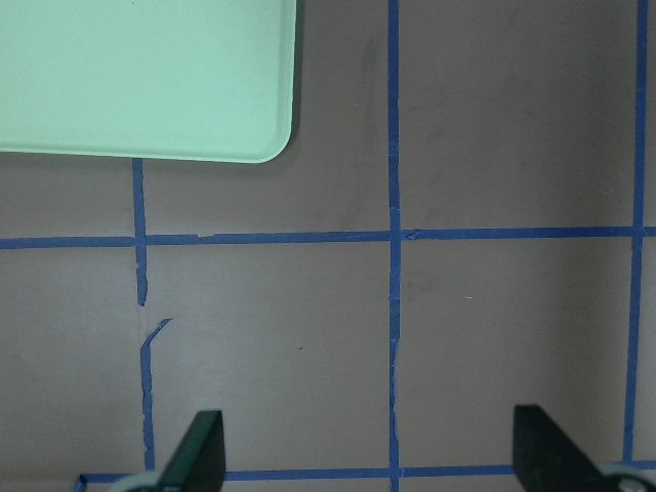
Looking through the camera, the spot at (183,212) is about 451 millimeters away.
The spot at (455,432) is at a depth of 474 millimeters.
Measured from the camera, the spot at (581,319) is 466 millimeters away.
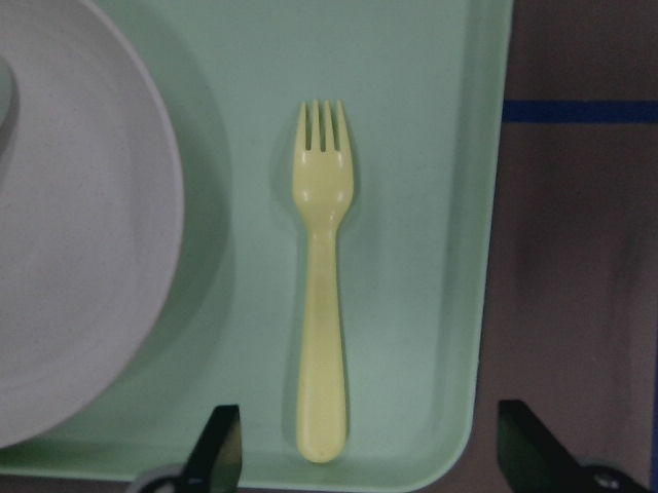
Looking through the camera, the spot at (613,197) is about 210 millimeters away.
The spot at (271,26) is at a depth of 200 millimeters.
Measured from the camera, the spot at (5,248) is 202 millimeters away.
